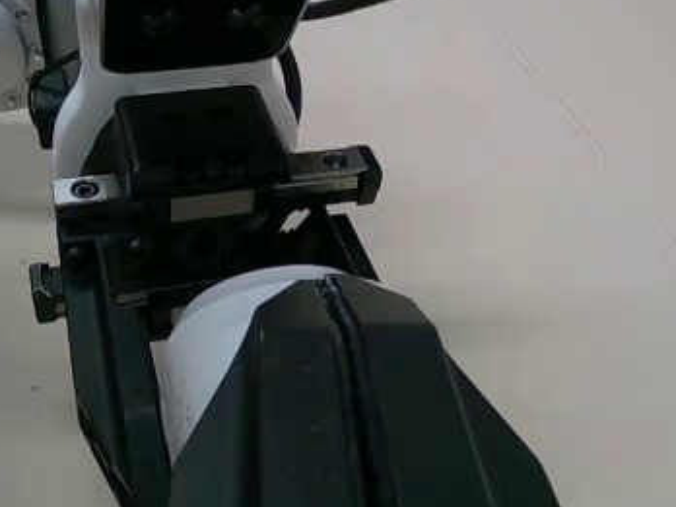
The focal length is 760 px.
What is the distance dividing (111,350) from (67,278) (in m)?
0.022

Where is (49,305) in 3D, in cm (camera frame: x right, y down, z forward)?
(-6.6, 1.2, 16.9)

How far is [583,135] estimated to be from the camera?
0.404 m

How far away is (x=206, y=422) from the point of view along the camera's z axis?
0.069m

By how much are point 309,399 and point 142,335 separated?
9.2 cm

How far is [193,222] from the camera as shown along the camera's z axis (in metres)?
0.159

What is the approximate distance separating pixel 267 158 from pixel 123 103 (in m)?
0.033

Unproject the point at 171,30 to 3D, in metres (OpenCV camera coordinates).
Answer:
(-0.032, -0.043, 0.143)

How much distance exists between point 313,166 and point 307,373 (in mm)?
105

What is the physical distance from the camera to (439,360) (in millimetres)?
73

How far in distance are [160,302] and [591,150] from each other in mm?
291

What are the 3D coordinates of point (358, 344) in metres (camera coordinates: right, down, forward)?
(0.002, 0.009, 0.072)

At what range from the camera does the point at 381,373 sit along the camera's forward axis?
6.9 centimetres

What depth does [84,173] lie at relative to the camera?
17.4 cm

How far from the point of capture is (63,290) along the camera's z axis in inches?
6.27

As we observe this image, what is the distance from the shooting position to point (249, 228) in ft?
0.546

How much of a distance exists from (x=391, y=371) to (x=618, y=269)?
0.893 feet

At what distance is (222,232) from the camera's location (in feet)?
0.538
